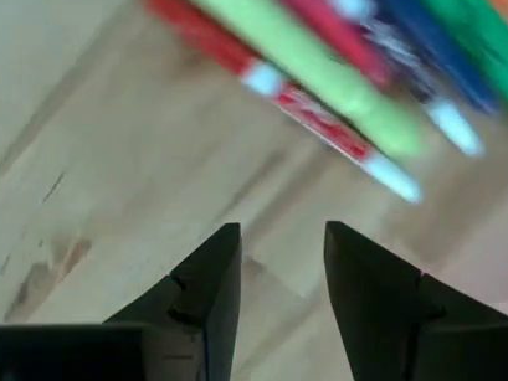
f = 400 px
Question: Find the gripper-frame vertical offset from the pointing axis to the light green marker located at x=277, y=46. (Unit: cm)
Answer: up 4.6 cm

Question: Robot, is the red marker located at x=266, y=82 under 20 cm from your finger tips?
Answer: yes

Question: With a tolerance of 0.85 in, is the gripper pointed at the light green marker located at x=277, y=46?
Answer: no

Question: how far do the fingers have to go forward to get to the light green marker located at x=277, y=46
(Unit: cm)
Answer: approx. 5.8 cm

